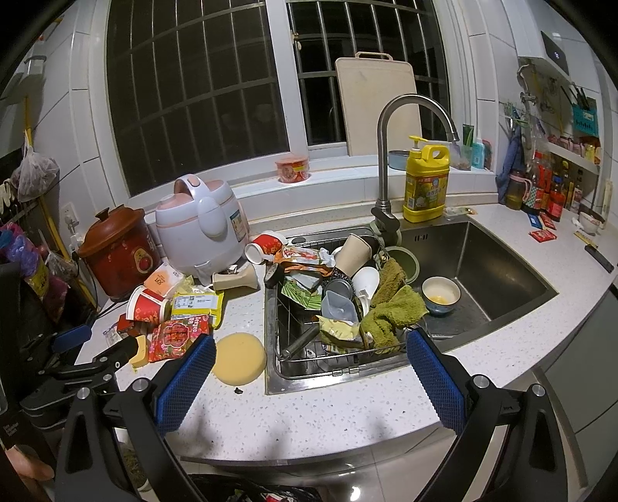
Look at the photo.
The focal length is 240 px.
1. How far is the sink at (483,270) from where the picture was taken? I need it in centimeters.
The sink at (483,270) appears at a camera distance of 57.6 cm.
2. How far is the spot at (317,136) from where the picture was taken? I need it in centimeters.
The spot at (317,136) appears at a camera distance of 79.4 cm.
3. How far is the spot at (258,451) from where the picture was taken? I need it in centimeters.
The spot at (258,451) appears at a camera distance of 22.0 cm.
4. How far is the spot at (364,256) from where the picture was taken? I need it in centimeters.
The spot at (364,256) appears at a camera distance of 53.5 cm.
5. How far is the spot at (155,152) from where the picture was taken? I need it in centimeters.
The spot at (155,152) appears at a camera distance of 72.3 cm.
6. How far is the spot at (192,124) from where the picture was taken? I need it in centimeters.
The spot at (192,124) appears at a camera distance of 70.2 cm.
